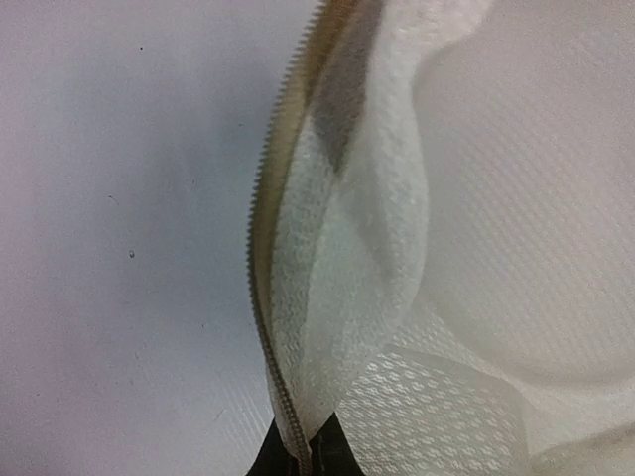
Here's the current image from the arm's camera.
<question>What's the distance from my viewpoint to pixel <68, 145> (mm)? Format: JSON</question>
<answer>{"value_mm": 202}</answer>
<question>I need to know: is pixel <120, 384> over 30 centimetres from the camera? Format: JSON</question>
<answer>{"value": false}</answer>
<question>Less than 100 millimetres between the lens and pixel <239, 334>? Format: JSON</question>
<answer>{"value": false}</answer>
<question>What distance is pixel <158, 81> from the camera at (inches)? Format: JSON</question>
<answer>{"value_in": 8}</answer>
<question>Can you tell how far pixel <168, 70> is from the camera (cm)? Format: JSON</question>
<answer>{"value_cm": 21}</answer>
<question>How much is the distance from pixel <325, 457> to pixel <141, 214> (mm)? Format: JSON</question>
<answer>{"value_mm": 190}</answer>
